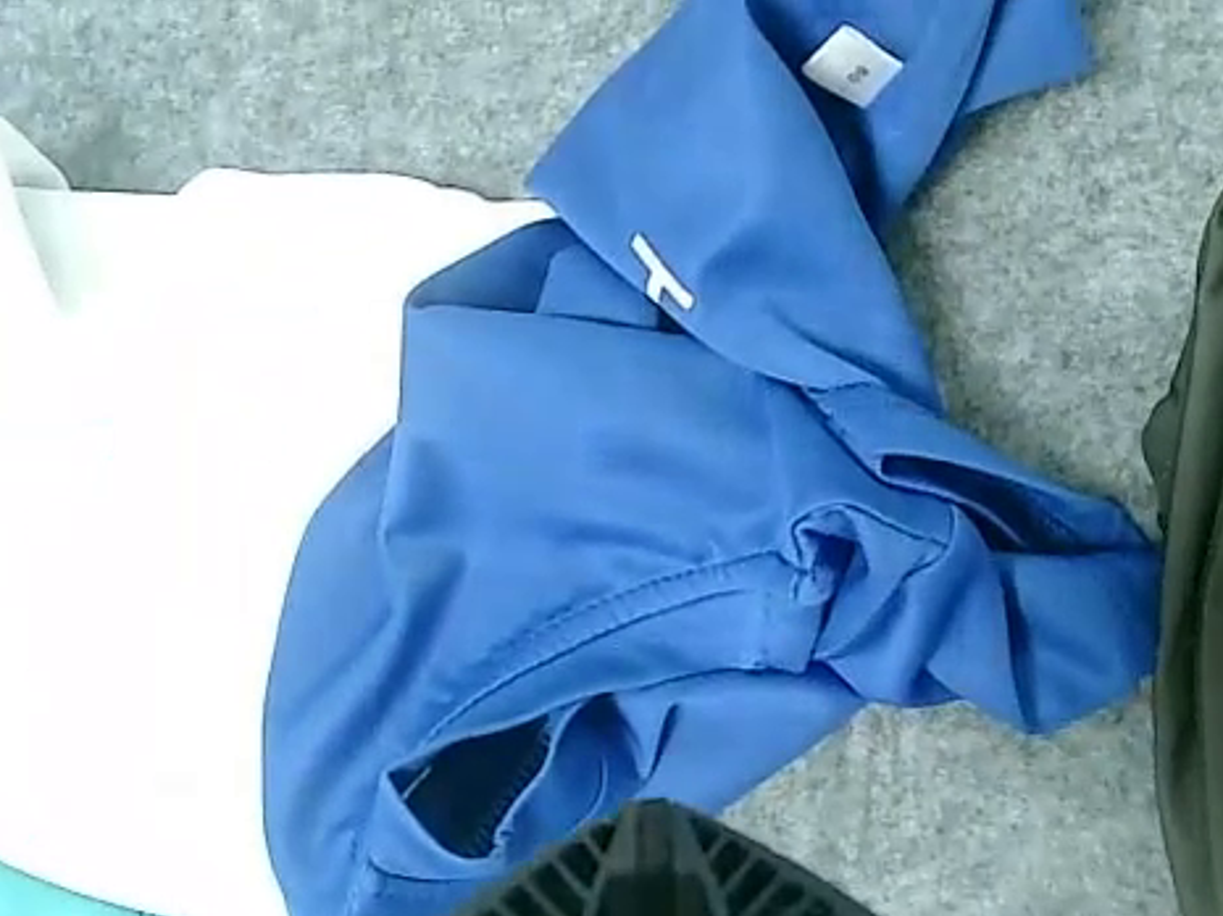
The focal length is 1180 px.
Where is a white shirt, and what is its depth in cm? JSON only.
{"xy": [145, 377], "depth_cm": 29.3}
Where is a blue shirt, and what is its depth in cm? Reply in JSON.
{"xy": [671, 517], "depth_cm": 25.9}
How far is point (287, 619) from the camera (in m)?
0.268
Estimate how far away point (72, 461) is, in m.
0.285
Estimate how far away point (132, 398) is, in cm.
29.1
